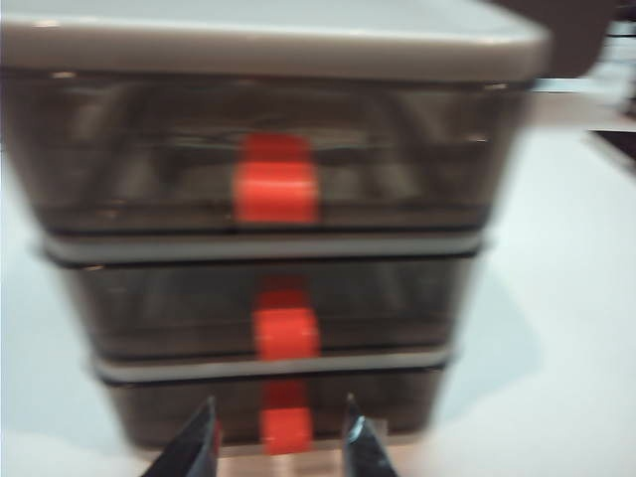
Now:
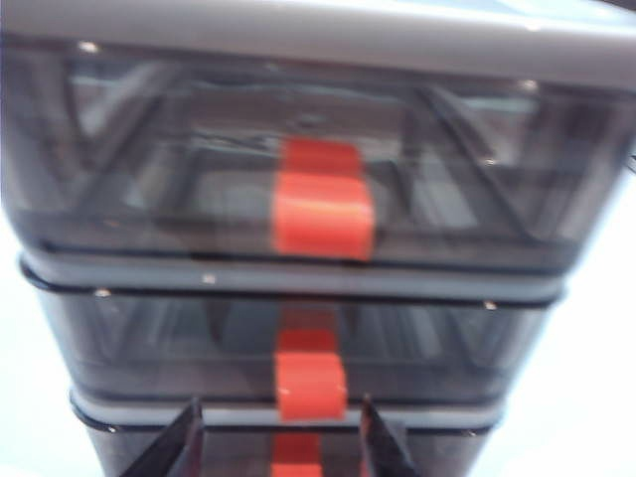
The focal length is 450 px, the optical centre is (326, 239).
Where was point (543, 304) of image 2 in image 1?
[470, 255]
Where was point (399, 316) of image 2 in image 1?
[359, 272]
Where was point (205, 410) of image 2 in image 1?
[205, 368]
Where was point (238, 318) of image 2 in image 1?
[224, 287]
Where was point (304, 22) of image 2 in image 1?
[251, 50]
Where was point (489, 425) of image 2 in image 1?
[443, 363]
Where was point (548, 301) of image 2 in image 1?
[473, 252]
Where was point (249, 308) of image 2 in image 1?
[233, 278]
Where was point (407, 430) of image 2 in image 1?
[377, 370]
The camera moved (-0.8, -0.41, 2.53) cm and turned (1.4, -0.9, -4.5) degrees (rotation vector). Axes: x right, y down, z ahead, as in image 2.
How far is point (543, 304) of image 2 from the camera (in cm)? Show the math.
In image 1: (470, 255)
Lens distortion: small
Corrected for the turn = (470, 255) rotated by (-1.4, 0.9, 4.5) degrees = (476, 278)
Parallax in x = 476 - 543 = -67 px
Pixels from centre = 476 - 326 = 150 px
Depth = (focal length * move right - pixels from centre * move ahead) / parallax = (450 * (-0.8) - 150 * 2.53) / (-67) = (-360 - 379.5) / (-67) = -739.5 / (-67) = 11.0 cm
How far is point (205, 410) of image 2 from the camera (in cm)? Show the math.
In image 1: (205, 368)
Lens distortion: small
Corrected for the turn = (205, 368) rotated by (-1.4, 0.9, 4.5) degrees = (202, 370)
Parallax in y = 370 - 410 = -40 px
Pixels from centre = 370 - 239 = 131 px
Depth = (focal length * move down - pixels from centre * move ahead) / parallax = (450 * (-0.41) - 131 * 2.53) / (-40) = (-184.5 - 331.43) / (-40) = -515.93 / (-40) = 12.9 cm
